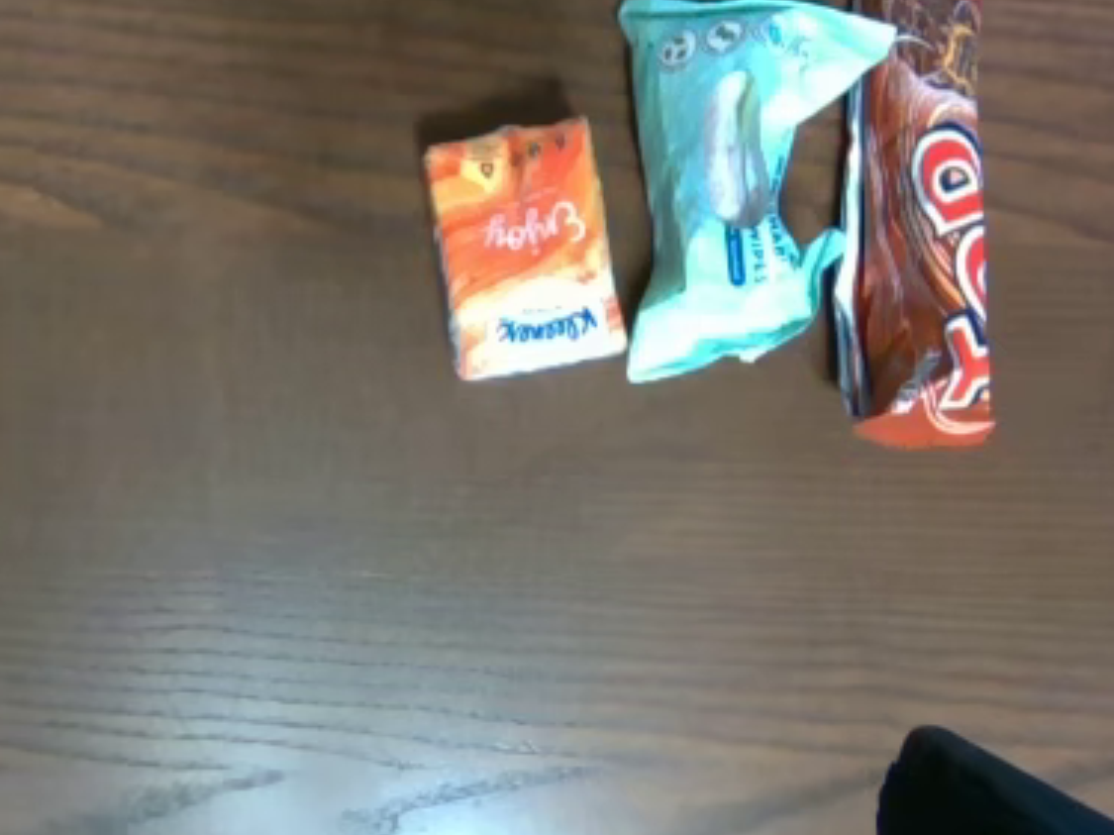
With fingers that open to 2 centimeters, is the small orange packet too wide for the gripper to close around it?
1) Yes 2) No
1) Yes

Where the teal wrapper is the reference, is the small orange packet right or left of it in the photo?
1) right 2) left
2) left

